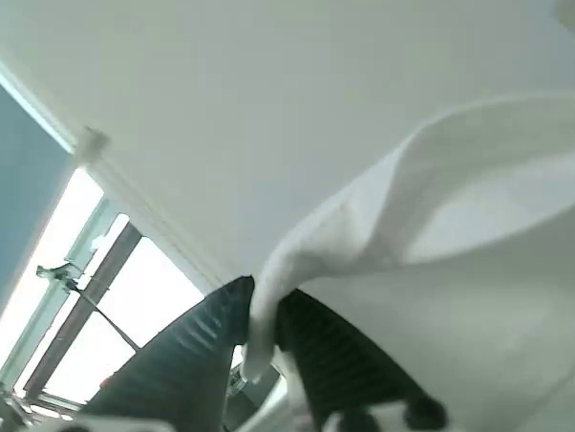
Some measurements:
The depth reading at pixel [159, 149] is 730 mm.
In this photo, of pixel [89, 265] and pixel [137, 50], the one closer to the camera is pixel [137, 50].
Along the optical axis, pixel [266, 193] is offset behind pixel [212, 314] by 567 mm.
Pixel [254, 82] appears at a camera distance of 668 mm.
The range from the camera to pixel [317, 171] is 651 mm.
